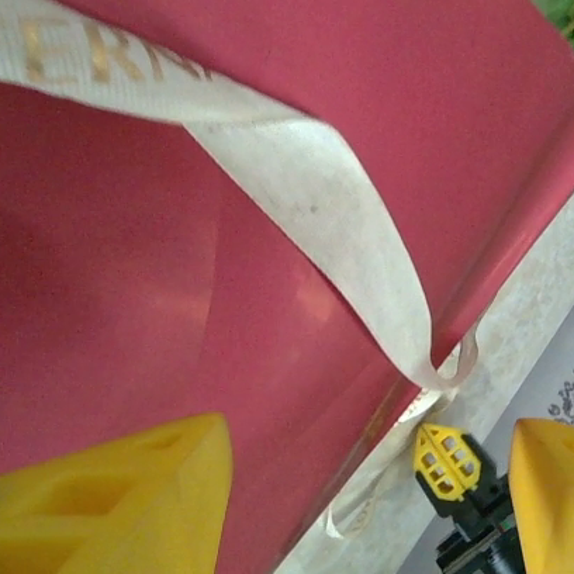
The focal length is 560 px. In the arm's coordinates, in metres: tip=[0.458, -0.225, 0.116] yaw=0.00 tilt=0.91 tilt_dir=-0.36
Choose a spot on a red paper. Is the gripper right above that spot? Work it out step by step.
Red paper: pixel (137, 279)
Going straight down, the gripper lands at: (166, 279)
Gap right in the image ≈ -0.006 m
Gap up in the image ≈ 0.003 m
Image right, in the arm's axes = (cos(yaw), sin(yaw)) = (cos(0.00), sin(0.00)) = (1.000, 0.000)
Image up, in the arm's axes = (-sin(yaw), cos(yaw)) = (0.000, 1.000)
Move = gap right × image right + gap up × image up = -0.006 × (1.000, 0.000) + 0.003 × (0.000, 1.000) = (-0.006, 0.003) m
New position = tip + move = (0.458, -0.225) + (-0.006, 0.003) = (0.452, -0.222) m
Length of the move = √((-0.006)² + 0.003²) = 0.007 m
Lined up (within 0.02 m)? 0.007 < 0.02, so yes
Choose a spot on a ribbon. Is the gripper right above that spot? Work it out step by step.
Ribbon: pixel (334, 208)
Going straight down, the gripper lands at: (166, 279)
Gap right in the image ≈ 0.038 m
Gap up in the image ≈ 0.004 m
Image right, in the arm's axes = (cos(yaw), sin(yaw)) = (cos(0.00), sin(0.00)) = (1.000, 0.000)
Image up, in the arm's axes = (-sin(yaw), cos(yaw)) = (0.000, 1.000)
Move = gap right × image right + gap up × image up = 0.038 × (1.000, 0.000) + 0.004 × (0.000, 1.000) = (0.038, 0.004) m
New position = tip + move = (0.458, -0.225) + (0.038, 0.004) = (0.496, -0.221) m
Length of the move = √(0.038² + 0.004²) = 0.038 m
Lined up (within 0.02 m)? 0.038 ≥ 0.02, so no
